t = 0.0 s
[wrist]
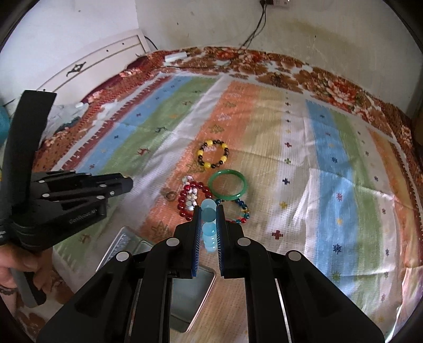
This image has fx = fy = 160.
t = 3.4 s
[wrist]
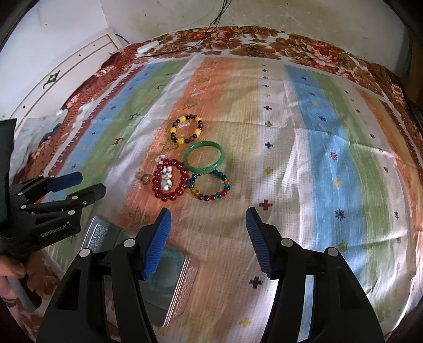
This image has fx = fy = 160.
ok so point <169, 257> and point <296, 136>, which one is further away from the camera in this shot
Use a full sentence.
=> Comparing point <296, 136> and point <169, 257>, the more distant object is point <296, 136>.
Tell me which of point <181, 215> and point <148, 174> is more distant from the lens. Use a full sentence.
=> Depth comparison of point <181, 215> and point <148, 174>: the farther is point <148, 174>.
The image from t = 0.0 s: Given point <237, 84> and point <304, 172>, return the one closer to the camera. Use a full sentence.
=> Of the two, point <237, 84> and point <304, 172>, the one nearest the camera is point <304, 172>.
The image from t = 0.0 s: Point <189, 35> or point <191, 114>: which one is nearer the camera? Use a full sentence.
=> Weighing point <189, 35> against point <191, 114> for camera distance, the nearer is point <191, 114>.
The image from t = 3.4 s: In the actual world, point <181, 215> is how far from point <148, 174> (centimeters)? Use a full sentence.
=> The straight-line distance between point <181, 215> and point <148, 174> is 10.2 cm.
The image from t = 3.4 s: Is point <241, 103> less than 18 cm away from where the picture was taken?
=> no
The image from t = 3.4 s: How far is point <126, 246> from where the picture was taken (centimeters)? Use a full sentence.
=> Along the camera's viewing axis, point <126, 246> is 7.1 cm out.
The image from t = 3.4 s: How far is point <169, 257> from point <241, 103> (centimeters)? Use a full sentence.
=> Point <169, 257> and point <241, 103> sit about 35.1 cm from each other.
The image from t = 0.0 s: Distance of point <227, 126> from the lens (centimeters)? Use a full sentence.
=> Judging by eye, point <227, 126> is 42.8 cm from the camera.
